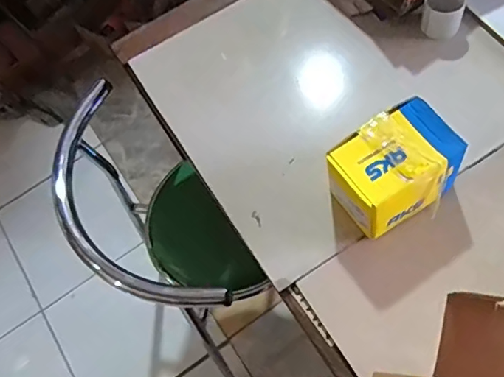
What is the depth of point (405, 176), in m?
0.606
